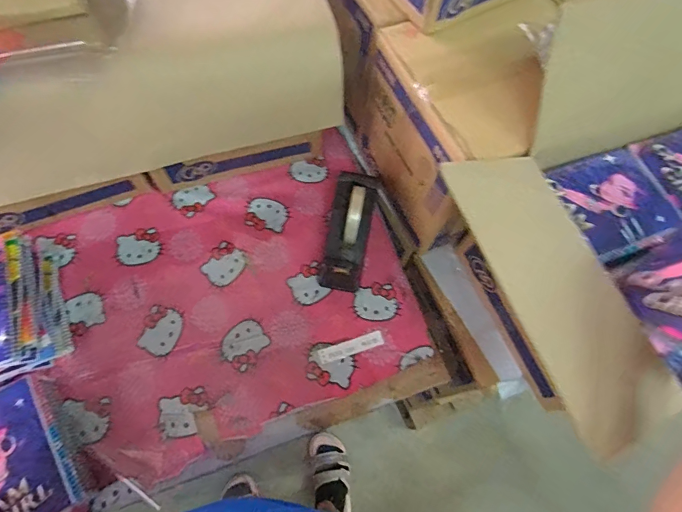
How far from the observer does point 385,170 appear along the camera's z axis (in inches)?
29.94

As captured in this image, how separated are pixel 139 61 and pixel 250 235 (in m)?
0.34

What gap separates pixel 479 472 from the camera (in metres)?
1.21

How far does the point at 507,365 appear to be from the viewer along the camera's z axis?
74.1 cm

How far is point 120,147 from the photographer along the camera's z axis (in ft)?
1.98

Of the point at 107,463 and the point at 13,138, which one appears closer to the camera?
the point at 13,138

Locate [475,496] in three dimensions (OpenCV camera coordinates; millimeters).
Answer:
(397, 712, 1190)

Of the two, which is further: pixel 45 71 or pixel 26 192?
pixel 26 192

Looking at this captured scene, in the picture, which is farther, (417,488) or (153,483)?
(417,488)

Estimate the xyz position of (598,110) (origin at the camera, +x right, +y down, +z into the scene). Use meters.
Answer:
(0.349, -0.198, 0.551)

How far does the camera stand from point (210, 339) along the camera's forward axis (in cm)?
69.3

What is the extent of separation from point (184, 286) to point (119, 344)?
0.14 m

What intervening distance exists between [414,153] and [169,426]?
23.01 inches

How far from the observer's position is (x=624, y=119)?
1.853ft

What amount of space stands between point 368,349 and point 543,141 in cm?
42.5

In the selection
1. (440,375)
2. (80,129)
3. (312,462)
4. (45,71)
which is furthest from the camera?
(312,462)

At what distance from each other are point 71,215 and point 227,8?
49.2 centimetres

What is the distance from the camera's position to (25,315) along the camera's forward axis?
0.59 metres

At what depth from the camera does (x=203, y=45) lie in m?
0.57

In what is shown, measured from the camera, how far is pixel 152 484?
59.7cm

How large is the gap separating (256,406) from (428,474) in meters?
0.89

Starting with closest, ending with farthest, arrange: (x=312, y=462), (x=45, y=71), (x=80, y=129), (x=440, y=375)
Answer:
(x=45, y=71), (x=80, y=129), (x=440, y=375), (x=312, y=462)

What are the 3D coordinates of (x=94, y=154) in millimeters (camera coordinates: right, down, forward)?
(-370, -152, 590)
